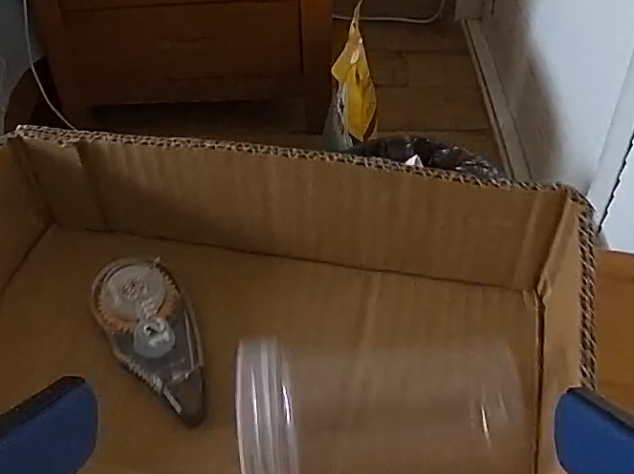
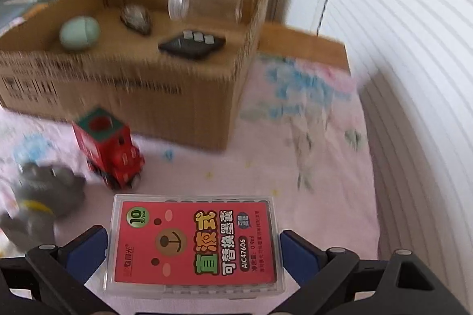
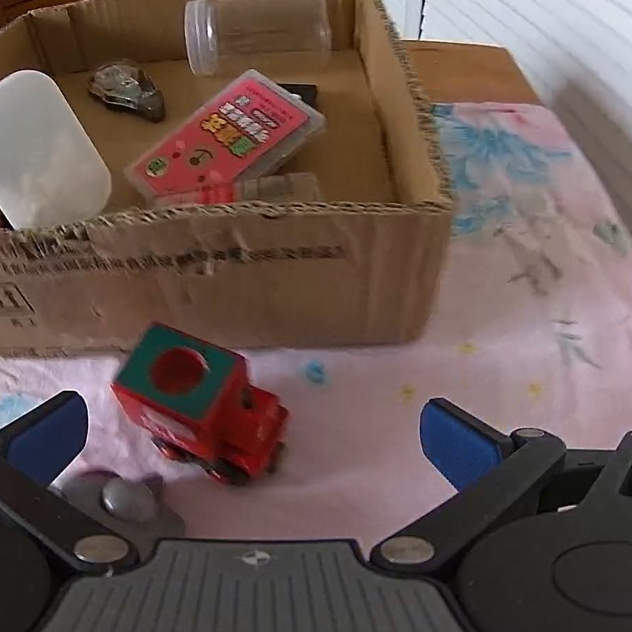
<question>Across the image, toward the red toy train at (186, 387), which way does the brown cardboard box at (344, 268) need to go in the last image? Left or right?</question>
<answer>left</answer>
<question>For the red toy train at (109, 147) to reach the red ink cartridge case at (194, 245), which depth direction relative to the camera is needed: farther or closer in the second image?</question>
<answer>closer</answer>
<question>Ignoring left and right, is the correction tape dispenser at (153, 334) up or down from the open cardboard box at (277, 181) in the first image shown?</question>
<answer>down</answer>
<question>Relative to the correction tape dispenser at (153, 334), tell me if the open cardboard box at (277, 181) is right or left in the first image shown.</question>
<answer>right</answer>
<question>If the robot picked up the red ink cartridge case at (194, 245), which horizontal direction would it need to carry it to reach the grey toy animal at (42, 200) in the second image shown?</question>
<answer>left</answer>
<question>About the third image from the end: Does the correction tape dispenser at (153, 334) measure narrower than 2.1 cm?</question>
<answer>No</answer>
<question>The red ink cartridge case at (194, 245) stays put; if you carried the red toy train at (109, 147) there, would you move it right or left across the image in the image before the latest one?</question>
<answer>right</answer>
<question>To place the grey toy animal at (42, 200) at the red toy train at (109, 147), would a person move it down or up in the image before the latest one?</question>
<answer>up</answer>
